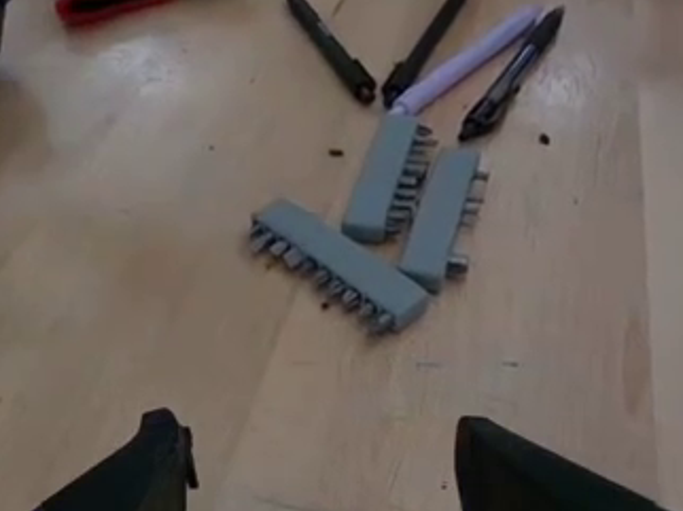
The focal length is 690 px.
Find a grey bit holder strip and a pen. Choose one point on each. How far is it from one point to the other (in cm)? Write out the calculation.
Grey bit holder strip: at (357, 278), depth: about 26.4 cm
Pen: at (488, 111), depth: about 32.9 cm
Difference in the image plane: about 11.2 cm
Depth difference = 32.9 - 26.4 = 6.5 cm
Total distance = sqrt(difference in the image plane^2 + depth difference^2) = sqrt(11.2^2 + 6.5^2) = 12.9 cm
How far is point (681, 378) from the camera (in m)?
0.230
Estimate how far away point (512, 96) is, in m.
0.342
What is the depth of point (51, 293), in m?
0.286
